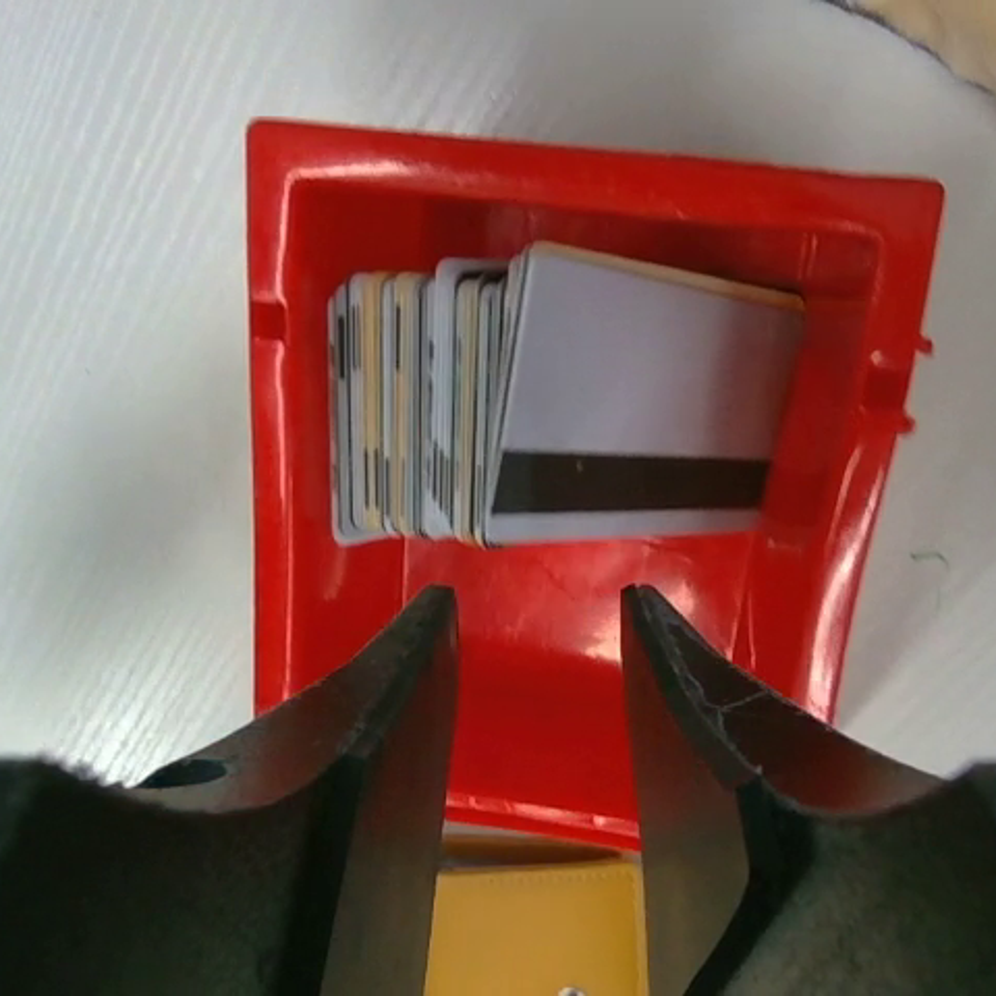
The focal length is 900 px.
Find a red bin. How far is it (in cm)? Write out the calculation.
Pixel: (370, 198)
Opposite edges: (255, 466), (871, 520)
Apparent size = √((871 - 255)² + (520 - 466)²) = 618 px
Actual size ≈ 11.7 cm
Distance from the camera = focal length · actual size / apparent size = 900 · 11.7 / 618 = 17.0 cm
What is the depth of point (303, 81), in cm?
22.3
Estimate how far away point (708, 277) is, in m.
0.19
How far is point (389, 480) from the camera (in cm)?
18.6
